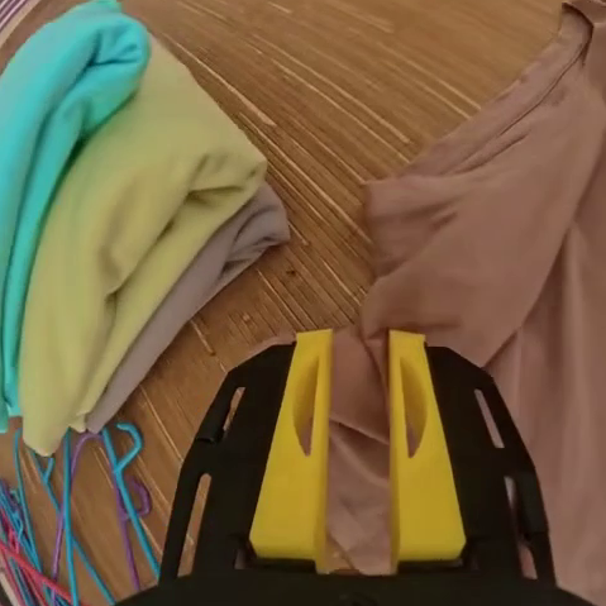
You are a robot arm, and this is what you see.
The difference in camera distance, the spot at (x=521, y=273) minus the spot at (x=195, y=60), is -0.146 meters.
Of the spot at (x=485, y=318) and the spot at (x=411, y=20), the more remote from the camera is the spot at (x=411, y=20).
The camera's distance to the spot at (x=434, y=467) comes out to 0.069 meters.
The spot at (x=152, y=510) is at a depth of 0.241 meters.
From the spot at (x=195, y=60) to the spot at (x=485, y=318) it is 0.357 meters.
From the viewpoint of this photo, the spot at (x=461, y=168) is 0.194 meters away.
